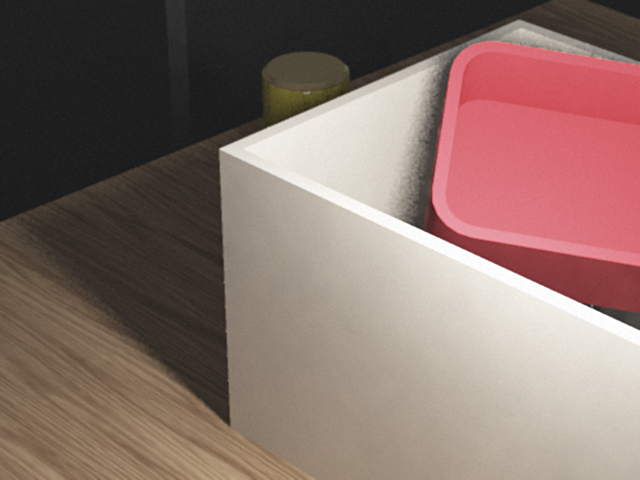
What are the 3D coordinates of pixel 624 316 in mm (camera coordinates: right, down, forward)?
(229, 58, 1442)

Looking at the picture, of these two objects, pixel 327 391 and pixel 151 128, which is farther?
pixel 151 128

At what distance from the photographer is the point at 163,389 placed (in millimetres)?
1396

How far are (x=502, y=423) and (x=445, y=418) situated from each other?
4.9cm

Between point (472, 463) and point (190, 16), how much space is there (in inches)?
82.01

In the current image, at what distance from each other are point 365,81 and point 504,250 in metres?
0.71

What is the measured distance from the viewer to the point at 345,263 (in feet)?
3.91

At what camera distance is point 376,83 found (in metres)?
1.33

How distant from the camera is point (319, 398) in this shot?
126.3 cm

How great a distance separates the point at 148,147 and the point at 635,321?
2281mm

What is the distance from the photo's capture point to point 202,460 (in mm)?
1319

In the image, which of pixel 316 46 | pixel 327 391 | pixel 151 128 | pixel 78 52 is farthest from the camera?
pixel 78 52

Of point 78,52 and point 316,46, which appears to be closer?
point 316,46

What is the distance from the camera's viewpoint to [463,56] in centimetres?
123.2

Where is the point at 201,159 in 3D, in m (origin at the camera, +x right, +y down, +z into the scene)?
(-0.106, -0.072, 1.719)

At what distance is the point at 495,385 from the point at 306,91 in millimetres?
521

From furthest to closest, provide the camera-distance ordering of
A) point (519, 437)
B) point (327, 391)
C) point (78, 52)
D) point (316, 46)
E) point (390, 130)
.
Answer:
point (78, 52)
point (316, 46)
point (390, 130)
point (327, 391)
point (519, 437)

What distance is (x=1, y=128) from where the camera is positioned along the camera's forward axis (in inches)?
146.17

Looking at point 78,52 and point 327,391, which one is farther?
point 78,52

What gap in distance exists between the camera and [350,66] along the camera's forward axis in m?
3.48

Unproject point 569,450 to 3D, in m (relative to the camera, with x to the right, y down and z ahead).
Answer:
(0.144, 0.121, 1.104)

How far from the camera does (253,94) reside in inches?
131.36

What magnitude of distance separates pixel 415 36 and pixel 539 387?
9.924 ft
